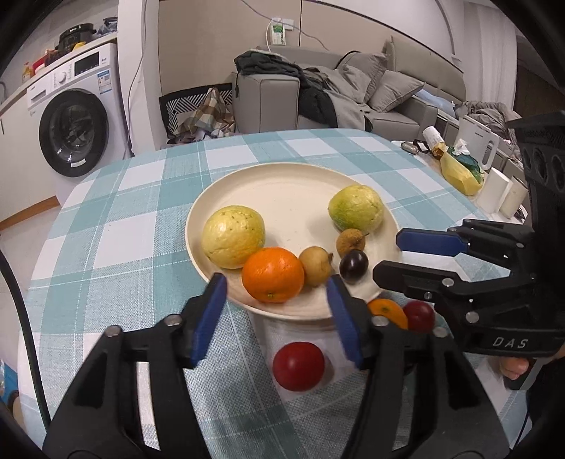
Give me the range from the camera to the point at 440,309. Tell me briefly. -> The distance between the lens and the point at 440,309 is 7.6cm.
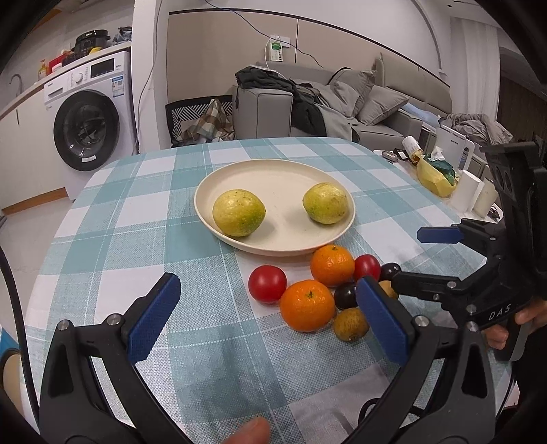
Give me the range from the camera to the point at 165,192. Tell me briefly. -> The distance between the lens and the point at 165,192 is 28.2cm.
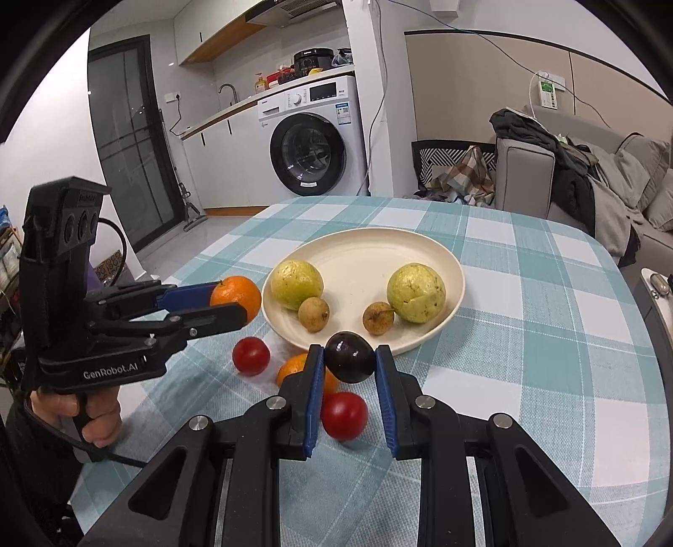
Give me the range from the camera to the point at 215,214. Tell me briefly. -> The distance between the lens and the point at 215,214 is 229.8cm.
